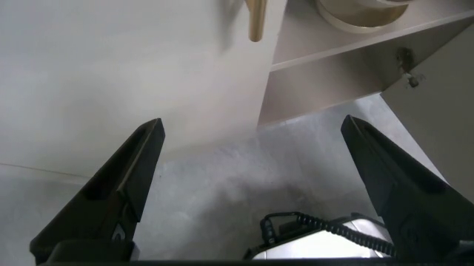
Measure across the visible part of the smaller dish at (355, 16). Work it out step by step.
Physical span ≈ 12.0 cm
Endpoints: (322, 16), (400, 16)
Span in the image = 400 - 322 = 78 px
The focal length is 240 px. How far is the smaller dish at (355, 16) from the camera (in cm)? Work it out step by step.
Distance from the camera = focal length × physical span / span in the image = 240 × 12.0 / 78 = 36.9 cm
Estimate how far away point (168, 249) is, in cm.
67.1
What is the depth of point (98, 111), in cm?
29.2
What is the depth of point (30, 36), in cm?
16.9
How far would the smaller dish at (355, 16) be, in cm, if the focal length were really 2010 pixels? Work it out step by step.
Distance from the camera = focal length × physical span / span in the image = 2010 × 12.0 / 78 = 309.2 cm
